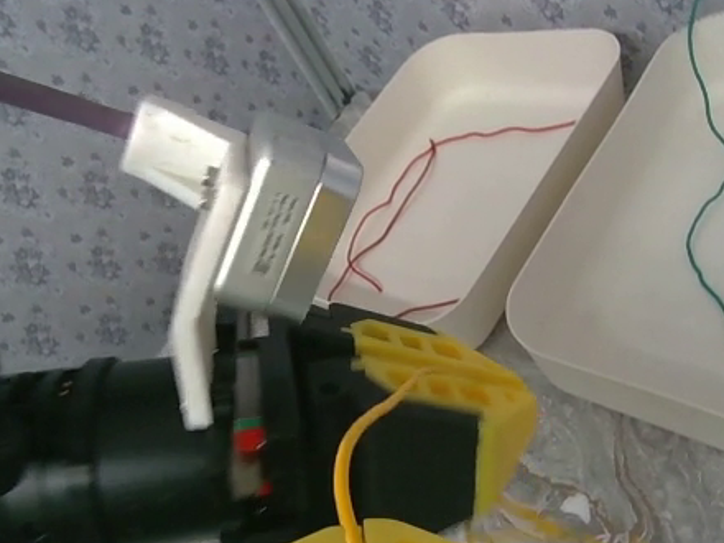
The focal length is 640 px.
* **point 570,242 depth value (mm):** 523
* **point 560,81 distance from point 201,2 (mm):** 443
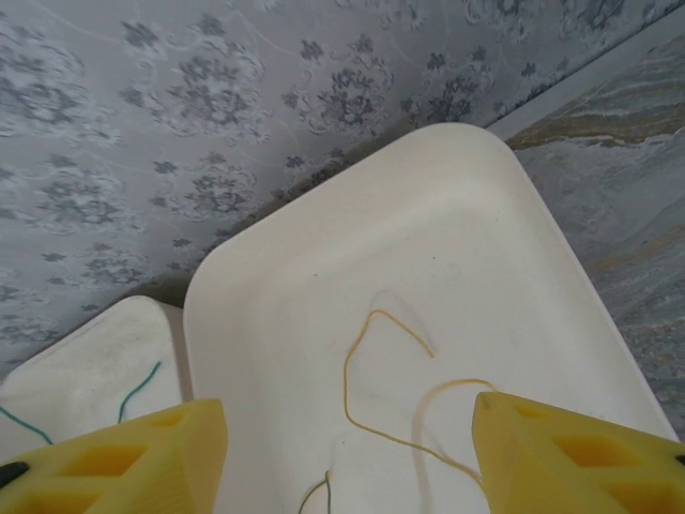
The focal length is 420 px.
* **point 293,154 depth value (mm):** 296
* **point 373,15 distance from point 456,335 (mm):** 207
